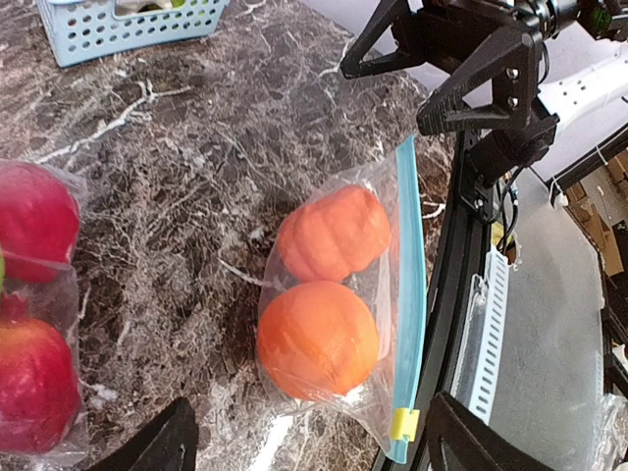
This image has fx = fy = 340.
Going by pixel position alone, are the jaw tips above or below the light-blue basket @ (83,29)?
In the photo, the jaw tips are below the light-blue basket @ (83,29).
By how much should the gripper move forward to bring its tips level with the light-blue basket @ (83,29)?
216 millimetres forward.
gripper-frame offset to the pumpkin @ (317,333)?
Shift 3 millimetres to the right, 29 millimetres down and 75 millimetres forward.
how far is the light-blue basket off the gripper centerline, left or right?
It comes to 208 millimetres to the left.
